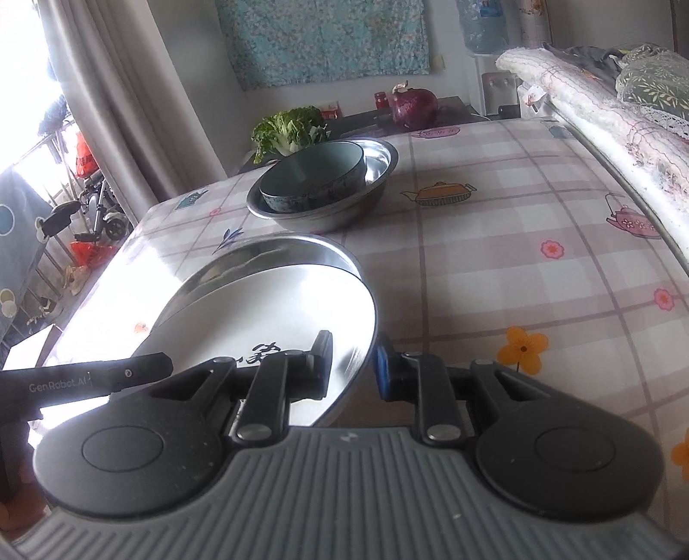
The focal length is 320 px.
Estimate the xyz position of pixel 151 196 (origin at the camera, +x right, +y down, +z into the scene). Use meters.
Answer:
(-1.046, -0.343, 1.447)

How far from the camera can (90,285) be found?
5.152 ft

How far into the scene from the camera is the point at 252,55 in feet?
5.604

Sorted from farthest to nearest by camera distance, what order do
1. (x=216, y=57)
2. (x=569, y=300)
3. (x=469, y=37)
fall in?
(x=216, y=57)
(x=469, y=37)
(x=569, y=300)

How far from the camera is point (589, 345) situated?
0.528 feet

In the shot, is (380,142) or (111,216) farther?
(111,216)

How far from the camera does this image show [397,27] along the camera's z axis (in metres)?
1.541

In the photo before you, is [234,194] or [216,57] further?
[216,57]

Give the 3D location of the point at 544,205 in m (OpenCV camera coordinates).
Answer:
(0.188, -0.054, 0.268)

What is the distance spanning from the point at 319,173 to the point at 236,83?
1.965 metres

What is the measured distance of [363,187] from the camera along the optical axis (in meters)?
0.309

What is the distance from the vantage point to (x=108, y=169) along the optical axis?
1.256m

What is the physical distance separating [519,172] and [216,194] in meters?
0.469

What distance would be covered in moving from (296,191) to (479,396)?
312 mm

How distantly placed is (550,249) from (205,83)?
1.929 metres

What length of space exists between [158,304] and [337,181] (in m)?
0.252

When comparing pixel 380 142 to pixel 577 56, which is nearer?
pixel 380 142

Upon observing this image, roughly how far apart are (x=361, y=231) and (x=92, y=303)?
44.4 centimetres

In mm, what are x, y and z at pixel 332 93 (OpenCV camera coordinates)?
(-108, -1090, 1891)

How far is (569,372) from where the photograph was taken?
0.509 feet

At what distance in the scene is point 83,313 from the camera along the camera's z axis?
1.250 ft

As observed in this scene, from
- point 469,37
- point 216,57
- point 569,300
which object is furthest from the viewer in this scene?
point 216,57

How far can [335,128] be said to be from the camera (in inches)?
29.64
